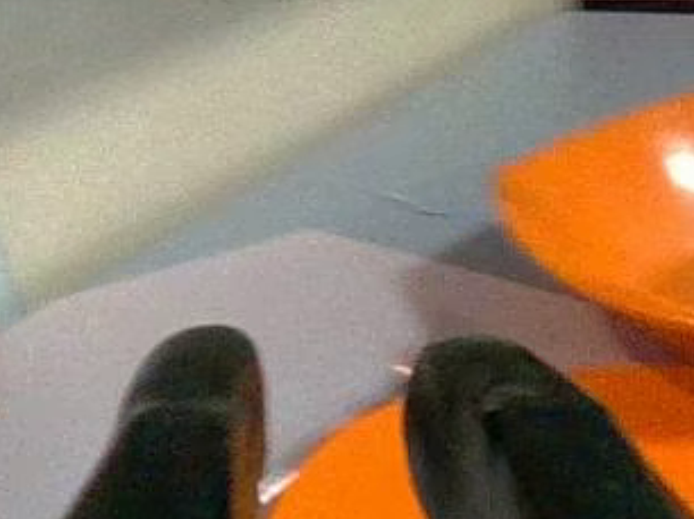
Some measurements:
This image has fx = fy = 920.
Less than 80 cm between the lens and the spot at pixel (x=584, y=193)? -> yep
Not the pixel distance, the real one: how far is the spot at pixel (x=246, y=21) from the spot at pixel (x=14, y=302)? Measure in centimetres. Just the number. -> 20
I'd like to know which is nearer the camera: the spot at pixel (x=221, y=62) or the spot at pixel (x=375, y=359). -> spot at pixel (x=375, y=359)
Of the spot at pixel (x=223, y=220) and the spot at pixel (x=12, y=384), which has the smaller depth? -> spot at pixel (x=12, y=384)
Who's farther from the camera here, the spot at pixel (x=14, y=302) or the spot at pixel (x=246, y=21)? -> spot at pixel (x=246, y=21)
